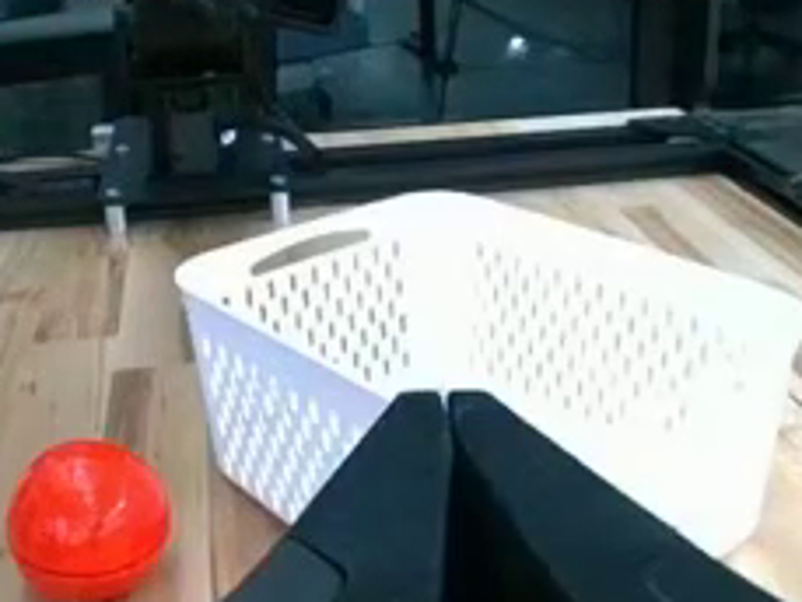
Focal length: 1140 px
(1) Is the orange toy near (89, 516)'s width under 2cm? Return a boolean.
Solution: False
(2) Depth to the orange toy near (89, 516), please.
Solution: 36.9cm
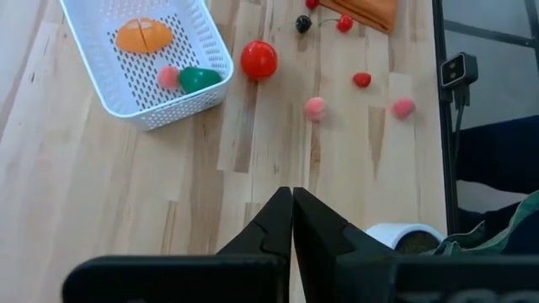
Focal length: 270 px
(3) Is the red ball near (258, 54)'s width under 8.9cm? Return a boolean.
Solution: True
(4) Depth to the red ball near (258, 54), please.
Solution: 38.3cm
